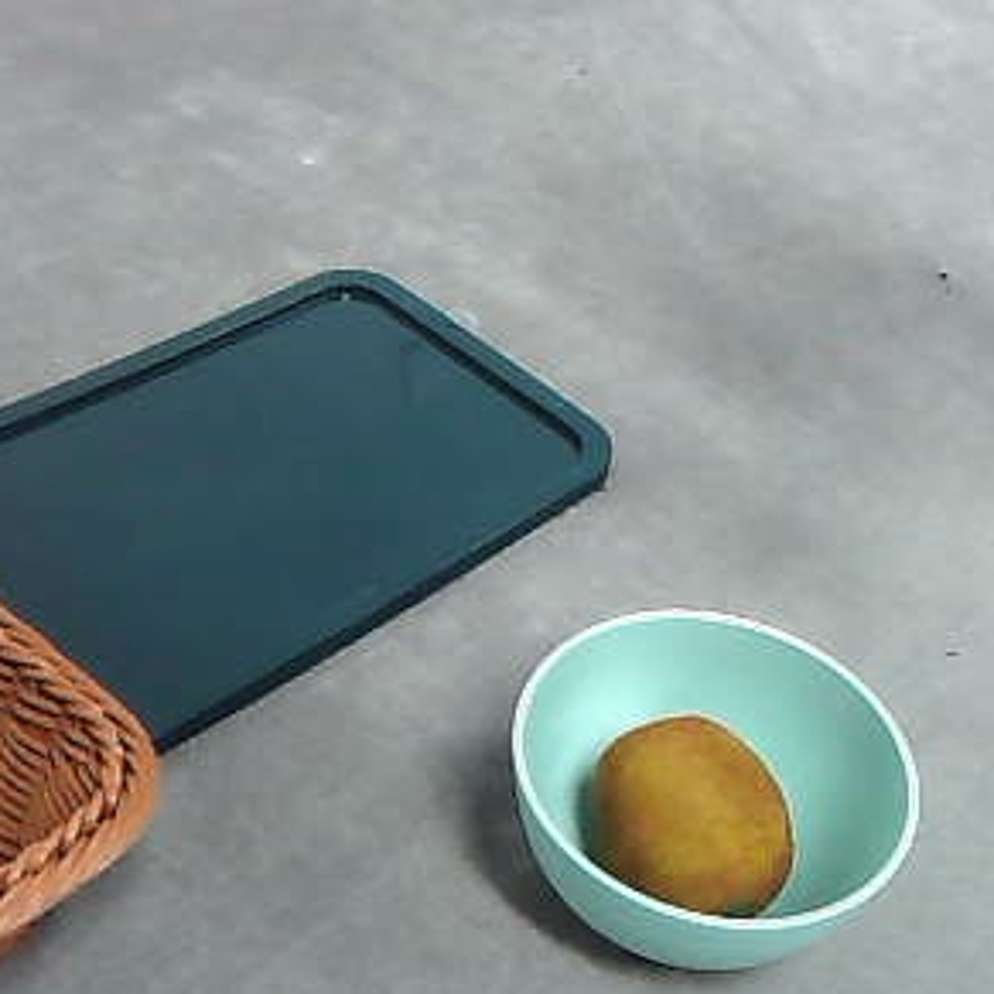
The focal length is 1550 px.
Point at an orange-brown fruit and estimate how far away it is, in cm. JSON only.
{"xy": [695, 818], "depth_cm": 44.7}
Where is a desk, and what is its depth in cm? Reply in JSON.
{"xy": [838, 264], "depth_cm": 75.7}
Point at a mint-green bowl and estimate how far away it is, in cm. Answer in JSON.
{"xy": [811, 705], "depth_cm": 49.1}
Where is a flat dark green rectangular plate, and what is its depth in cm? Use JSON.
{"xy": [240, 493], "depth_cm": 57.2}
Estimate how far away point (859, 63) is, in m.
0.912
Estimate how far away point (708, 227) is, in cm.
76.0
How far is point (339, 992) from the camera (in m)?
0.440
